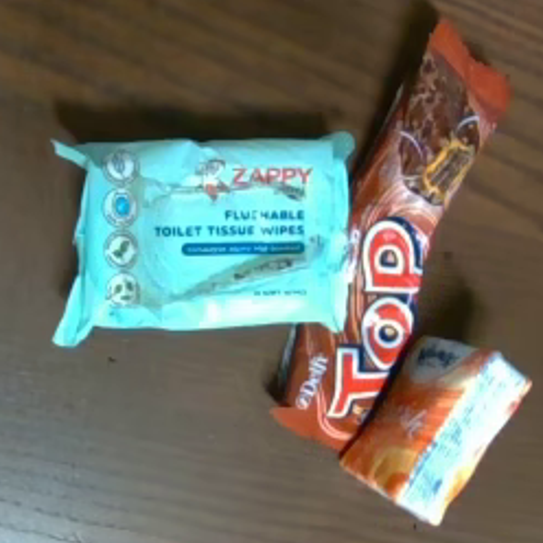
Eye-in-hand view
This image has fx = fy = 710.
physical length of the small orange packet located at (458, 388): 0.069 metres
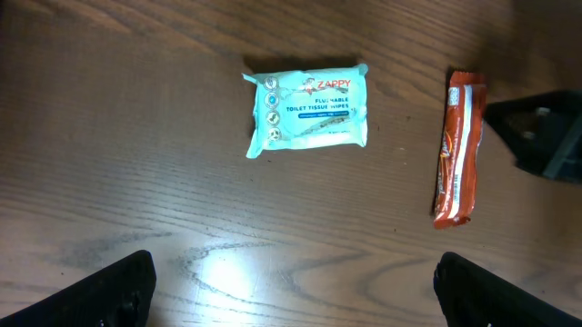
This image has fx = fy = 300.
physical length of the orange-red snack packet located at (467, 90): 0.184 metres
